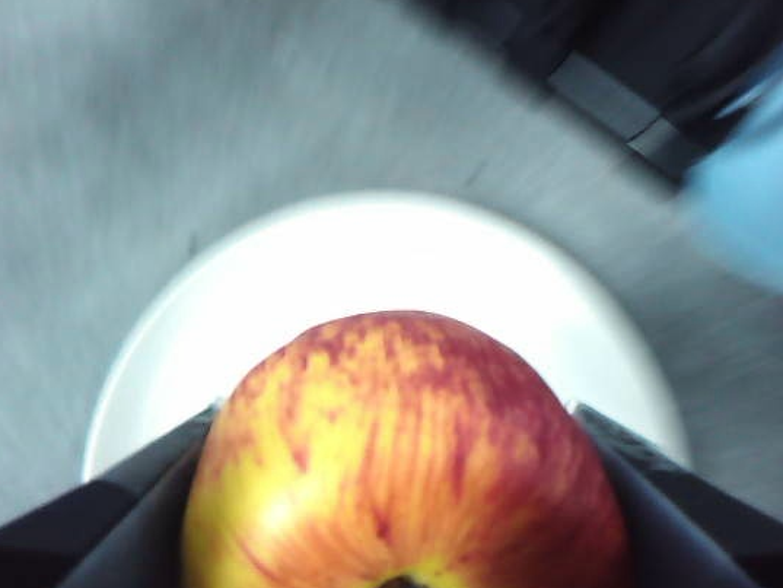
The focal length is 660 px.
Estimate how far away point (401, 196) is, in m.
0.27
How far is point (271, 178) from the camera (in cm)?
28.0
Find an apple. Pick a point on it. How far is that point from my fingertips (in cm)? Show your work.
Where the fingertips would meet: at (399, 419), depth ≈ 13.4 cm
Apple: at (392, 451), depth ≈ 8.2 cm
Forward = object depth - fingertip depth = 8.2 - 13.4 = -5.2 cm
Right of the fingertips ≈ -0.1 cm
Down from the fingertips ≈ -0.6 cm
Total distance = √(forward² + right² + down²) = √((-5.2)² + (-0.1)² + (-0.6)²) = 5.2 cm
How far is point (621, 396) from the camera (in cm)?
22.3
